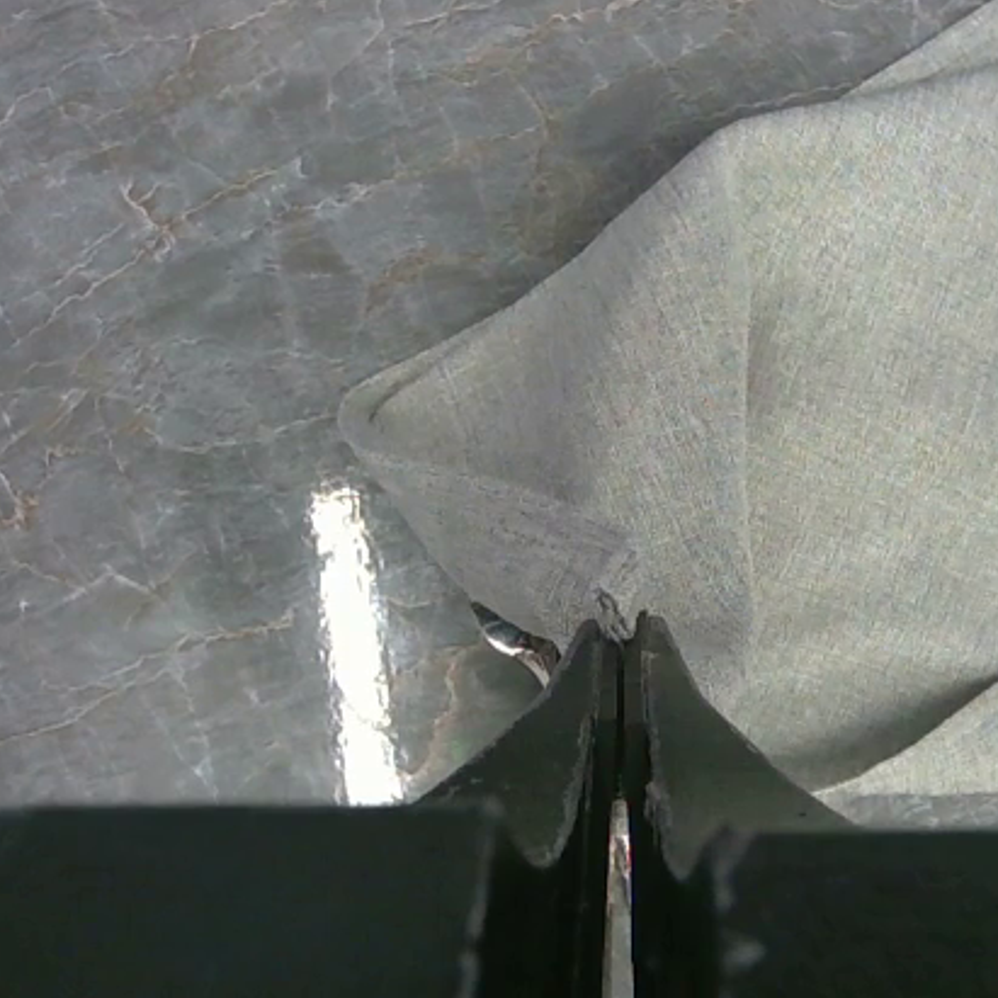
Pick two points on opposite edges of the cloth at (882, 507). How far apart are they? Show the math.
Actual size ≈ 22.2 cm
Edge pixels: (859, 90), (899, 790)
Size in the image = √((899 − 859)² + (790 − 90)²) = 701 px
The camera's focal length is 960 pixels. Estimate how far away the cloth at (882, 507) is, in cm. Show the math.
Distance = focal length × actual size / size in the image = 960 × 22.2 / 701 = 30.4 cm
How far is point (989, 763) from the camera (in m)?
0.319
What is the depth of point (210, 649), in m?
0.284
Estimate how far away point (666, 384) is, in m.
0.237
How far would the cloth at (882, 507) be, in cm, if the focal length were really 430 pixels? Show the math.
Distance = focal length × actual size / size in the image = 430 × 22.2 / 701 = 13.6 cm
